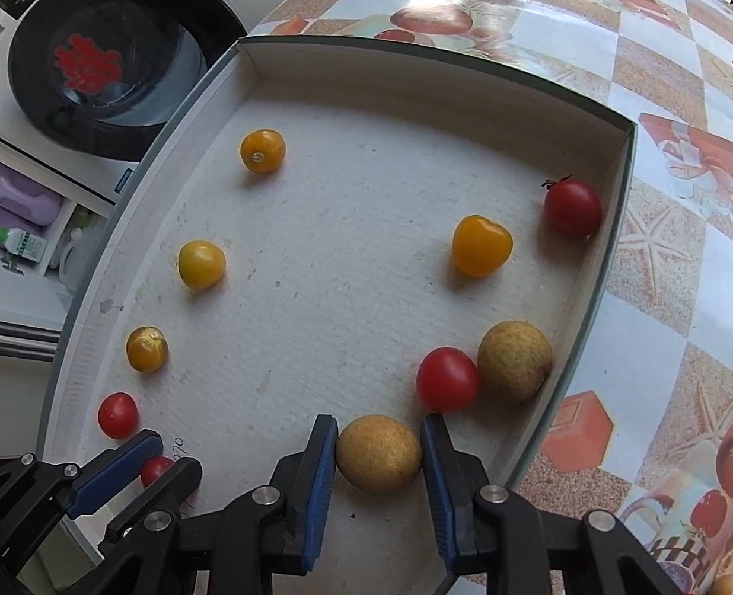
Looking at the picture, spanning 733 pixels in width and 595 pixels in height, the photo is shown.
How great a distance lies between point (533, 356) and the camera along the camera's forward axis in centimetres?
10.0

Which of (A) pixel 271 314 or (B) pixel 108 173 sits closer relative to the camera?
(A) pixel 271 314

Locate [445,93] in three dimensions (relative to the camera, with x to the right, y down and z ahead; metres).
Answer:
(0.035, -0.095, 0.146)

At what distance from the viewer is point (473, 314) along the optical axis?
129mm

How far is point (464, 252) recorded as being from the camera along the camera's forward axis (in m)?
0.122

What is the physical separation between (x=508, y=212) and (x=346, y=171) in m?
0.072

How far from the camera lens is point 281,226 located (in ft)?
0.518

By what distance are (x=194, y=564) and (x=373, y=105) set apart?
0.193 metres

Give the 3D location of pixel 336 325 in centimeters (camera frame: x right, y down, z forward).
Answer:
(-1.2, 1.1, 14.0)

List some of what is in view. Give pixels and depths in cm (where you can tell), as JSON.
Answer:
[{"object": "brown round fruit", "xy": [379, 453], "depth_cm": 10.1}, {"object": "tabletop", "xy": [701, 297]}]

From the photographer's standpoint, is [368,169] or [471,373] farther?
[368,169]

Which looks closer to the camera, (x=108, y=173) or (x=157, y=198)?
(x=157, y=198)

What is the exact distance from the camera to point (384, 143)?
0.515ft

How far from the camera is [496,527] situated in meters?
0.064

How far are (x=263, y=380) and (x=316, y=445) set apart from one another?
0.170ft

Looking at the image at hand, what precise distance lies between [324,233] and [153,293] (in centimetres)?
10.0

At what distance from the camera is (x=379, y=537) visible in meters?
0.115

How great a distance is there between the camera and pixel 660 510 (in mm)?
92
